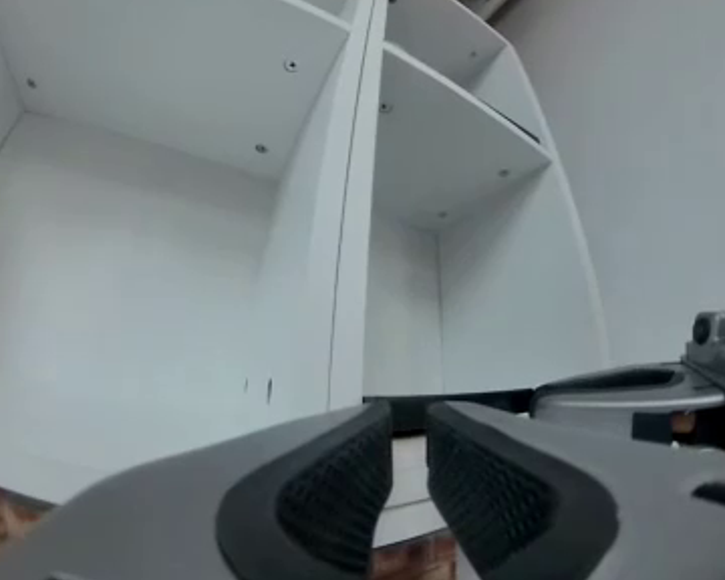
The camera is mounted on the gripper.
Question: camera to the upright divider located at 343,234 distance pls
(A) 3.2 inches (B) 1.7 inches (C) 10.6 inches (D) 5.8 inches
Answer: D

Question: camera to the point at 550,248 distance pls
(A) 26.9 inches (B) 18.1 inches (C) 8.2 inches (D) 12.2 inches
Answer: D

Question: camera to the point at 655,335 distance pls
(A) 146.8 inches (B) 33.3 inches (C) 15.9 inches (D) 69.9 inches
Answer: C

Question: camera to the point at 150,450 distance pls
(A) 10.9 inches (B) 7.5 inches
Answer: A

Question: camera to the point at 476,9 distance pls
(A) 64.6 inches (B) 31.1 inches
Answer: B

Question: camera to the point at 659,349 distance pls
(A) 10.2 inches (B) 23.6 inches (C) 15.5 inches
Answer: C

